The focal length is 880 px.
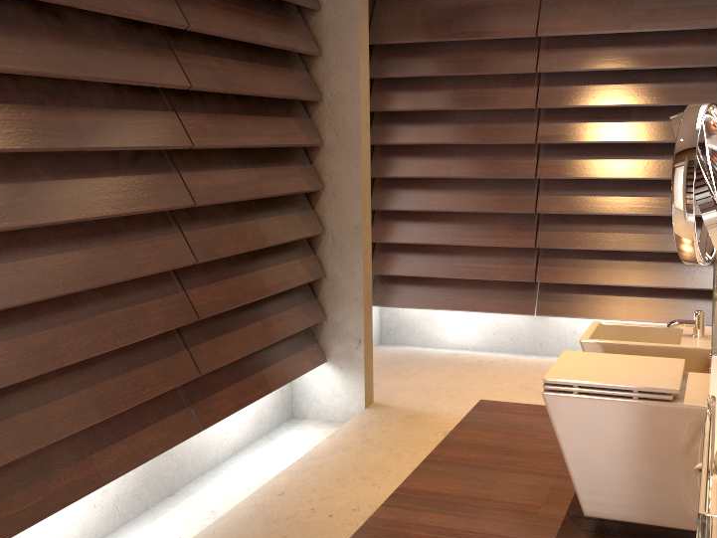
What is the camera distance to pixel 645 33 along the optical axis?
14.7ft

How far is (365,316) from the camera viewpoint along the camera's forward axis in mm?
3830

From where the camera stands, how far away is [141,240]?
2740 mm

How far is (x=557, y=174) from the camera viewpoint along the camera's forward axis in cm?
466

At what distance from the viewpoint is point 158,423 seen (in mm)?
2853

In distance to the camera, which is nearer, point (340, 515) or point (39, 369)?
point (39, 369)

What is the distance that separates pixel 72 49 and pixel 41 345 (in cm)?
79

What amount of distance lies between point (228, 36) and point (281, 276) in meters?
0.97

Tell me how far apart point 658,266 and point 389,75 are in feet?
5.97

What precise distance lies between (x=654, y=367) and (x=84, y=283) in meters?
1.66

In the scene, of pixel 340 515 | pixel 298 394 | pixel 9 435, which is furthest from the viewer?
pixel 298 394

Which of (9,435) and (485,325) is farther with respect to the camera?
(485,325)

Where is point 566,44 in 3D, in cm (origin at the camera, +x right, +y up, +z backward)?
(111, 120, -462)

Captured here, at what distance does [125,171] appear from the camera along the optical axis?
267cm

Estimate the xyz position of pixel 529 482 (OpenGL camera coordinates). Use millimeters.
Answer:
(580, -723, -2989)

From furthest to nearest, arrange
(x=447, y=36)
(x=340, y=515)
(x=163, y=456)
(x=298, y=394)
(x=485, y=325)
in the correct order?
1. (x=485, y=325)
2. (x=447, y=36)
3. (x=298, y=394)
4. (x=163, y=456)
5. (x=340, y=515)

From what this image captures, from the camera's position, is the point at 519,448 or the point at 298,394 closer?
the point at 519,448

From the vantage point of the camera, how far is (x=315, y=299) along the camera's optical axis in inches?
152

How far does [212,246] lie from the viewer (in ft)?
9.98

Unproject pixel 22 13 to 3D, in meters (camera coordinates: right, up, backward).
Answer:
(-0.86, 0.66, -2.29)

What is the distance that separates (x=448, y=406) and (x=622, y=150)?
174 centimetres

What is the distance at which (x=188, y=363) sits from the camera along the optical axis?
2.96 metres

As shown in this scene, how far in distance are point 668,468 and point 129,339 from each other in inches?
62.2
